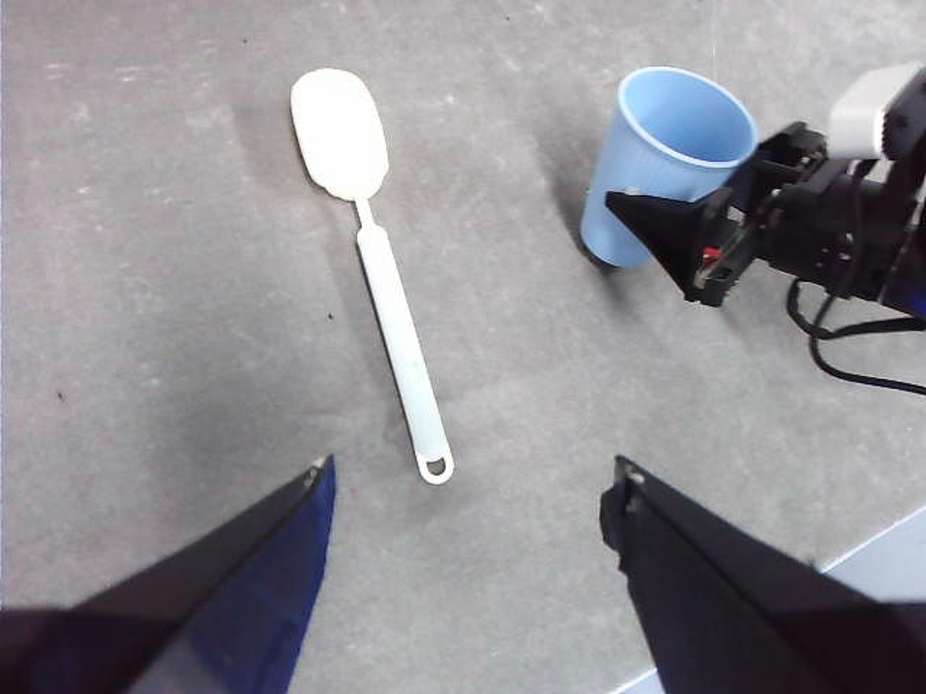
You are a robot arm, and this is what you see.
Q1. Tell me which way, left or right, the TCP should go for the handle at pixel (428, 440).
A1. Left

Q2. What 3D move, in the hand's own frame, puts the fingertips on the cup?
A2. Right by 13.1 cm, up by 5.3 cm and forward by 32.6 cm

Q3. What's the remaining forward stroke to the handle?
A3. 21.3 cm

